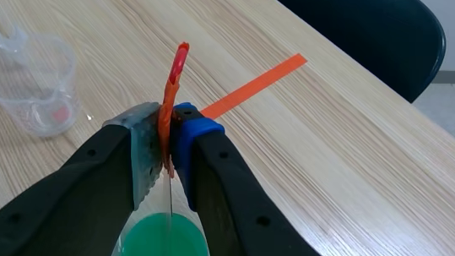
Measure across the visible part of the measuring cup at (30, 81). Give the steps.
Real size ≈ 10.3 cm
Edges: (20, 126), (41, 34)
Size in pixels = √((41 - 20)² + (126 - 34)²) = 94 px
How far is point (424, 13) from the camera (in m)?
0.46
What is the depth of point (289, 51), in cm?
49.5
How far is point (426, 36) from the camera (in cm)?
45.3
